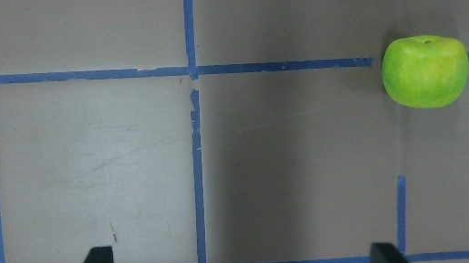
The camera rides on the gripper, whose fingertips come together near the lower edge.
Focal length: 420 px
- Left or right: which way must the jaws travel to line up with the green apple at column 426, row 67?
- Right.
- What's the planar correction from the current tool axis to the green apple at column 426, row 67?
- 20.0 cm to the right and 6.4 cm up.
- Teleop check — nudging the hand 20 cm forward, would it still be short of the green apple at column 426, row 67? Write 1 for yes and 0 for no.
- 1
